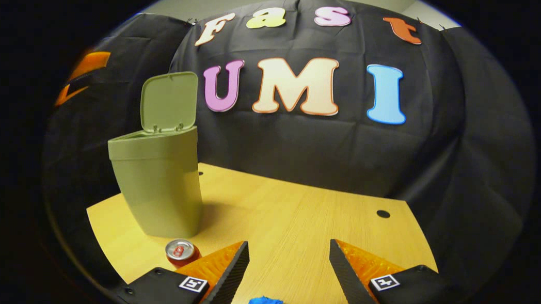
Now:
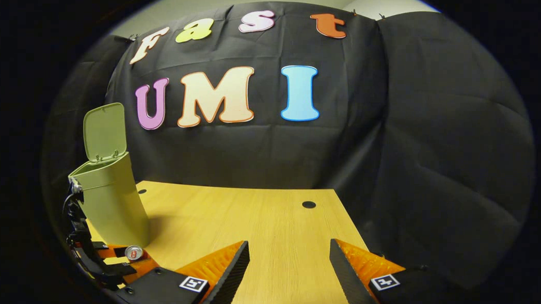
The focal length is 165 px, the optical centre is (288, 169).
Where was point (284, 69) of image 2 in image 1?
[369, 67]
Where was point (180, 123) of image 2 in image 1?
[256, 108]
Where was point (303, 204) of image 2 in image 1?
[378, 212]
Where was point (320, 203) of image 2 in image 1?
[394, 214]
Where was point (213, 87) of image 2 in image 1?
[295, 75]
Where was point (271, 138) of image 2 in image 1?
[354, 137]
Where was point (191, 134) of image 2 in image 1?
[266, 122]
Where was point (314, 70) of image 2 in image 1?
[399, 73]
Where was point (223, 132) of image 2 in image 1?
[302, 123]
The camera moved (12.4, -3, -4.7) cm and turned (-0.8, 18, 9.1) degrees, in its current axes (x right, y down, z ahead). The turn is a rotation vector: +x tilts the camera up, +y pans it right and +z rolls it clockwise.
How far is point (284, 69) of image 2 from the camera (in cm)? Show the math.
In image 1: (369, 67)
Lens distortion: too large to triangulate
Depth by eye ≈ 65.5 cm
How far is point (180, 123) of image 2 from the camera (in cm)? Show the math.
In image 1: (256, 108)
Lens distortion: too large to triangulate
Depth by eye ≈ 68.8 cm
